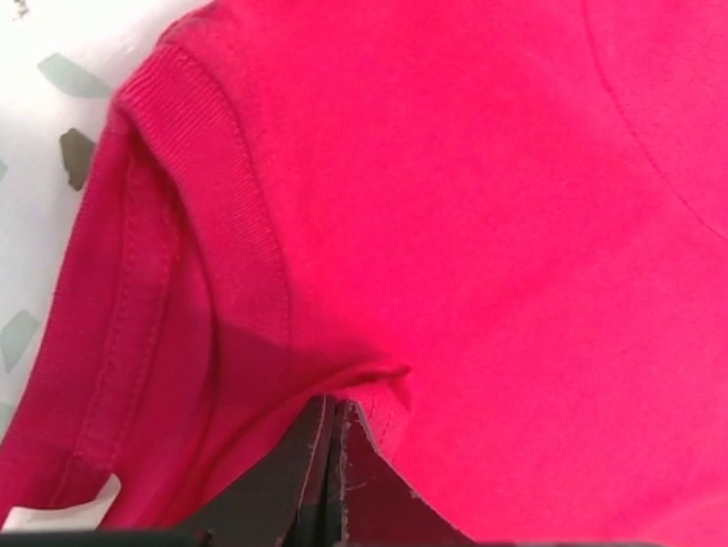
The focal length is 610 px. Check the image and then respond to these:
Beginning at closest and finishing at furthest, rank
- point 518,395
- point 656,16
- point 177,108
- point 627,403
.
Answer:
point 177,108
point 656,16
point 518,395
point 627,403

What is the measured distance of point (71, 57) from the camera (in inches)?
4.92

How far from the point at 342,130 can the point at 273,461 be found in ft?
0.278

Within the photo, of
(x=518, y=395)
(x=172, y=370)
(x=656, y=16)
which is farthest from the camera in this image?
(x=518, y=395)

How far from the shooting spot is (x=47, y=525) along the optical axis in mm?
130

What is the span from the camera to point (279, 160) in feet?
0.469

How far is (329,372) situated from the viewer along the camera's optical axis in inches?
6.67

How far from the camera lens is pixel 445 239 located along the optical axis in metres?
0.175

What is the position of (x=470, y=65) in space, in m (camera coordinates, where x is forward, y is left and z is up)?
(0.159, -0.027, 0.053)

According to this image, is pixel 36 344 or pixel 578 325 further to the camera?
pixel 578 325

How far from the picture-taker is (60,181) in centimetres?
13.1

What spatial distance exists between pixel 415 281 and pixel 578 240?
5.8 cm

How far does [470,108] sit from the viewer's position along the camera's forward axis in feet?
0.540

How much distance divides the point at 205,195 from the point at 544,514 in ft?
0.604

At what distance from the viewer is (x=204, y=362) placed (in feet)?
0.492

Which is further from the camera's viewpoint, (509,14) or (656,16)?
(656,16)

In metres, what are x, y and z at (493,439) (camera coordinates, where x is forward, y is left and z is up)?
(0.208, -0.045, -0.058)

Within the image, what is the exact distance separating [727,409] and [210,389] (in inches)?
9.01

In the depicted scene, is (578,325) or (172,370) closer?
(172,370)

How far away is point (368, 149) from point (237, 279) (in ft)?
0.153

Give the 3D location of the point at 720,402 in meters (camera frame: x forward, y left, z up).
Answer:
(0.259, -0.155, -0.056)

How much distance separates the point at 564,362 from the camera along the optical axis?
0.211 meters
